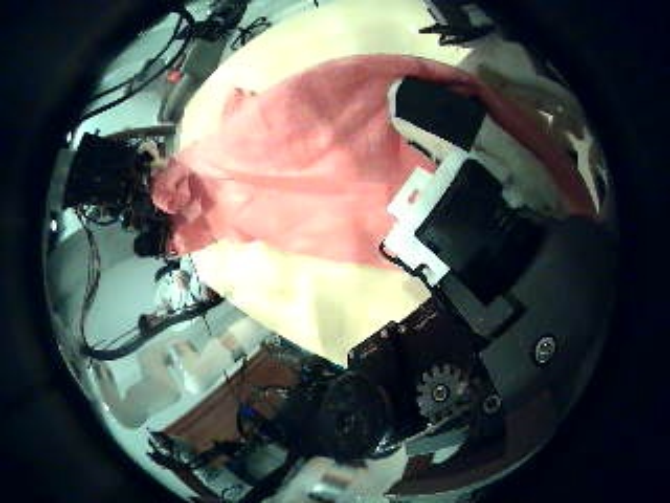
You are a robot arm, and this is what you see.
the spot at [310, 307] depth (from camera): 278 millimetres
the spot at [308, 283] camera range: 262 millimetres
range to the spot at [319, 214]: 200 millimetres
